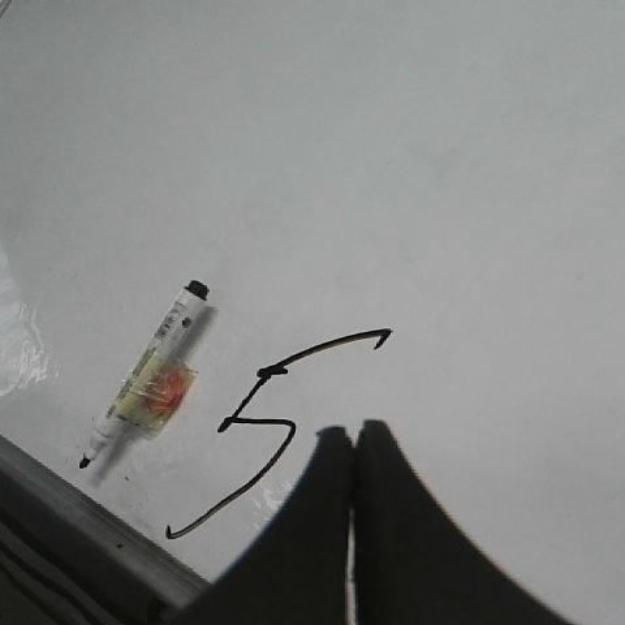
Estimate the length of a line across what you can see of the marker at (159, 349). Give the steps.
Real span ≈ 13.4 cm
Edges: (81, 468), (203, 284)
Span in the image = √((203 - 81)² + (468 - 284)²) = 221 px
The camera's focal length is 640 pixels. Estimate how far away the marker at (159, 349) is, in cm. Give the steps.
Distance from the camera = focal length · real span / span in the image = 640 · 13.4 / 221 = 38.8 cm
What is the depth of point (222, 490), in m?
0.352
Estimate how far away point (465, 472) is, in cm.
28.7
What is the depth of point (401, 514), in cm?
8.2
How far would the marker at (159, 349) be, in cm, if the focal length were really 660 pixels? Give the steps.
Distance from the camera = focal length · real span / span in the image = 660 · 13.4 / 221 = 40.0 cm
